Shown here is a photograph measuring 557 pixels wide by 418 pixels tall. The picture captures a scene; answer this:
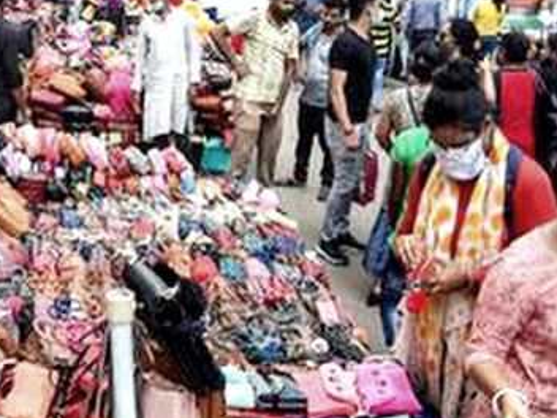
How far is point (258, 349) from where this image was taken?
3873mm

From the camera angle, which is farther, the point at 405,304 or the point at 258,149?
the point at 258,149

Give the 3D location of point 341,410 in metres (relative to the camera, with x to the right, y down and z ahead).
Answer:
(0.23, 0.75, 3.18)

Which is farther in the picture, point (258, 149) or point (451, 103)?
point (258, 149)

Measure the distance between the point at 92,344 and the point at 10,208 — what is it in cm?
246

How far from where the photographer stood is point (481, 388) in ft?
8.01

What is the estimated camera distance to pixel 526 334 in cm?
248

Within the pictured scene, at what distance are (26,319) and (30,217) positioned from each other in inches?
66.4

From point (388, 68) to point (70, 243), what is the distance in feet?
28.1

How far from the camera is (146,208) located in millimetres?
6001

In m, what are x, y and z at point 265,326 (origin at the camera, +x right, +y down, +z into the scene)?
(-0.07, 0.58, 4.21)

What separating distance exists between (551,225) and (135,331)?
123 centimetres

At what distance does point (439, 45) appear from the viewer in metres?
6.53

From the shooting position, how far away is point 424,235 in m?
3.41

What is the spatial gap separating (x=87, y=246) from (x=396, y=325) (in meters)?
1.94

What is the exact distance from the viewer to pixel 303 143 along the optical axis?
8.31 metres

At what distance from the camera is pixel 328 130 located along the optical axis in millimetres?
7486

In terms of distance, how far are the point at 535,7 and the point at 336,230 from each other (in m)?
9.18

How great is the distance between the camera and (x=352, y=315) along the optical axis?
5.74 metres

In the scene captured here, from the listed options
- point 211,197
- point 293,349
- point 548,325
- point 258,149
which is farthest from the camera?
point 258,149

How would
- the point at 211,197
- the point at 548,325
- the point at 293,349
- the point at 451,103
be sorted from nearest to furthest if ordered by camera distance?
the point at 548,325
the point at 451,103
the point at 293,349
the point at 211,197

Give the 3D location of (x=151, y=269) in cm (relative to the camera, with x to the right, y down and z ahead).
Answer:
(-35, 17, 236)
